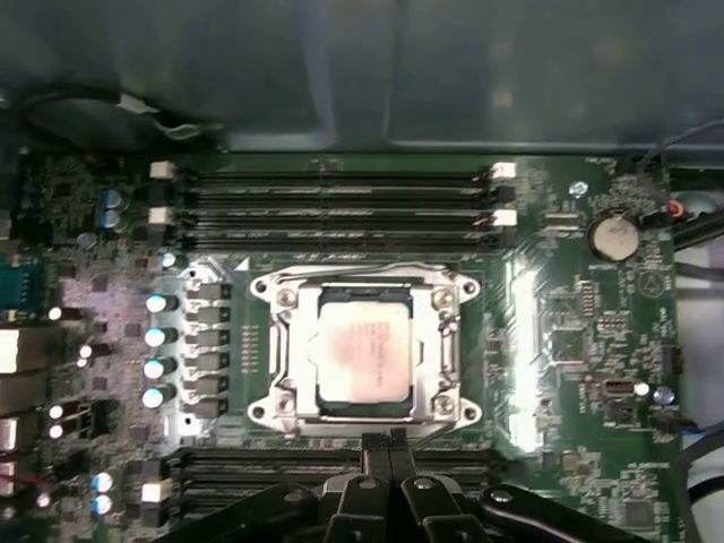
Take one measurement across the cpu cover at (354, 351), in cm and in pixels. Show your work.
True span ~ 8.3 cm
Edges: (269, 351), (458, 351)
Span in pixels = 458 - 269 = 189 px
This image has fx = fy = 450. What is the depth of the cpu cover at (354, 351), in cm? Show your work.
Depth = focal length * true span / span in pixels = 450 * 8.3 / 189 = 19.8 cm
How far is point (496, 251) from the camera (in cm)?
20.5
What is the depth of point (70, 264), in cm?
20.5
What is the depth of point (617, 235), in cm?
20.0
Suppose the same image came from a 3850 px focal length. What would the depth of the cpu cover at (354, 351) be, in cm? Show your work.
Depth = focal length * true span / span in pixels = 3850 * 8.3 / 189 = 169.1 cm
